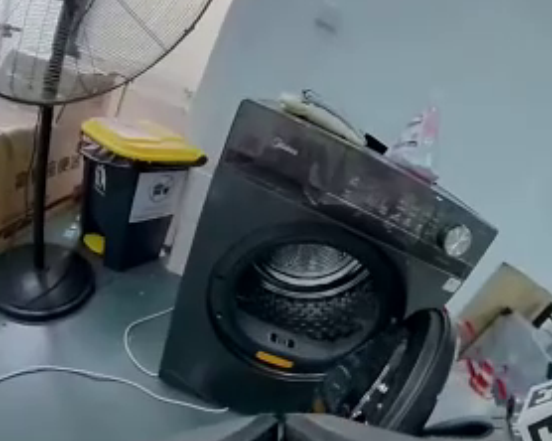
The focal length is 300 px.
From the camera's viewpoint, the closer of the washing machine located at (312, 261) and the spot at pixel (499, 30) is the washing machine located at (312, 261).
